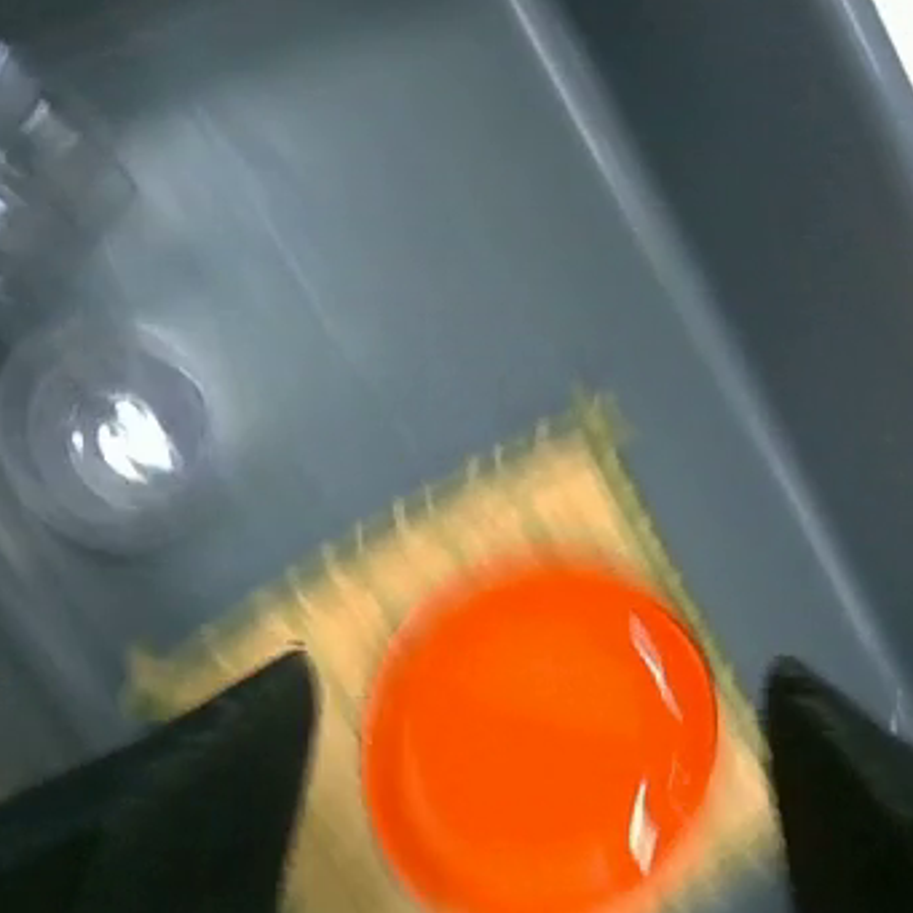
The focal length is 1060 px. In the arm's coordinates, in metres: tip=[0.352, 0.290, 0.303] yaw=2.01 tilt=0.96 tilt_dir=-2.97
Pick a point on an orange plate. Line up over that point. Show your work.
Orange plate: pixel (539, 721)
Going straight down, the gripper lands at: (312, 615)
Gap right in the picture: about 0.086 m
Gap up in the picture: about -0.042 m
Picture right, in the arm's axes = (cos(yaw), sin(yaw)) = (cos(2.01), sin(2.01)) = (-0.425, 0.905)
Picture up, in the arm's axes = (-sin(yaw), cos(yaw)) = (-0.905, -0.425)
Move = gap right * picture right + gap up * picture up = 0.086 * (-0.425, 0.905) + (-0.042) * (-0.905, -0.425) = (0.001, 0.096) m
Goal = tip + move = (0.352, 0.290) + (0.001, 0.096) = (0.353, 0.386) m
Length of the move = sqrt(0.001^2 + 0.096^2) = 0.096 m
Lined up before the move (within 0.02 m)? 0.096 >= 0.02, so no
